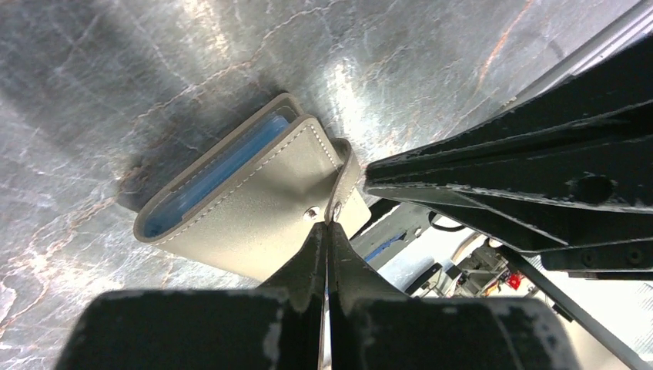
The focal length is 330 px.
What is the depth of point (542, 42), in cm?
24.8
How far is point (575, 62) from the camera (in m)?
0.312
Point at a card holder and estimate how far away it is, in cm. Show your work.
Position in the image: (232, 215)
Edge pixels: (196, 260), (345, 141)
Apparent span = sqrt((345 - 196)**2 + (260 - 141)**2) = 191 px
True span ~ 7.5 cm
Depth = focal length * true span / apparent span = 330 * 7.5 / 191 = 13.0 cm
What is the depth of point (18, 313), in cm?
12.0
